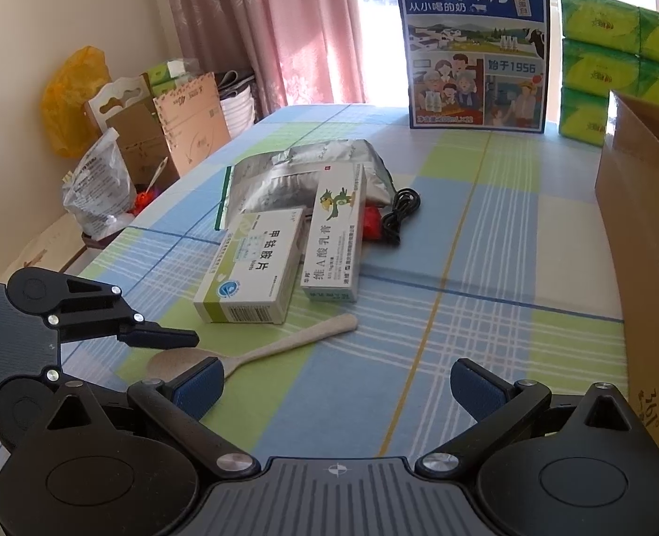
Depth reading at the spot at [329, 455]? 18.0 centimetres.
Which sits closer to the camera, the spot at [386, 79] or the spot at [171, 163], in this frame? The spot at [171, 163].
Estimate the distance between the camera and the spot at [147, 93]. 126.6 centimetres.
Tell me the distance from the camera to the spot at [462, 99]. 46.2 centimetres.
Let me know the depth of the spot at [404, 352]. 22.8 centimetres.
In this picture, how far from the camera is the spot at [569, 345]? 20.1 centimetres.
